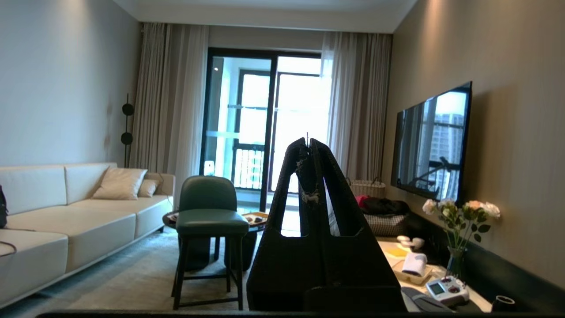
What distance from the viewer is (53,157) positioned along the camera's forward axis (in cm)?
275.3

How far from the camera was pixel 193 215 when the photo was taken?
1.747 m

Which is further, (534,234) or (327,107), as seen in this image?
(327,107)

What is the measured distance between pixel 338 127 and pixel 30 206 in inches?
131.75

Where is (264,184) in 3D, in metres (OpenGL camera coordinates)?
(-0.275, -0.298, -4.196)

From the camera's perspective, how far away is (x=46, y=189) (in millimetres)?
2512

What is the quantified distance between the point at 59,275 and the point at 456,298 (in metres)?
2.251

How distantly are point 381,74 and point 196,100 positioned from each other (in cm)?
255.5

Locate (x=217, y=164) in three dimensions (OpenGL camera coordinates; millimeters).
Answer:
(-982, 4, -4309)

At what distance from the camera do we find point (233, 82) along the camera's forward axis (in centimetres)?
428.3

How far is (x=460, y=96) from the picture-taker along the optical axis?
173.0 cm

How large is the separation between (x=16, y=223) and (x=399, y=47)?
4.064m

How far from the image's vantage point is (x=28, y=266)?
62.39 inches

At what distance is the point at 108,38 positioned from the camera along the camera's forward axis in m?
3.363

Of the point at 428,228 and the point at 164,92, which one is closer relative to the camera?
the point at 428,228

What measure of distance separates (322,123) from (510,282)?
297.5 centimetres

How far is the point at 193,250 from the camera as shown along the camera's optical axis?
2.388 m

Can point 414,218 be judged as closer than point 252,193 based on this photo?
Yes

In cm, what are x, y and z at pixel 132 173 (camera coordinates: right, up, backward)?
(-174.3, -10.8, -332.0)

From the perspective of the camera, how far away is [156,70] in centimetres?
400.9

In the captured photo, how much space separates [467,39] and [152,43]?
12.489 ft

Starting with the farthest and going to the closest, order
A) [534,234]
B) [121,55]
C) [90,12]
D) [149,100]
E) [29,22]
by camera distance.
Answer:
[149,100]
[121,55]
[90,12]
[29,22]
[534,234]

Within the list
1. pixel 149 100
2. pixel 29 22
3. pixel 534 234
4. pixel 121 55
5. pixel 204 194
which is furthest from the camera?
pixel 149 100
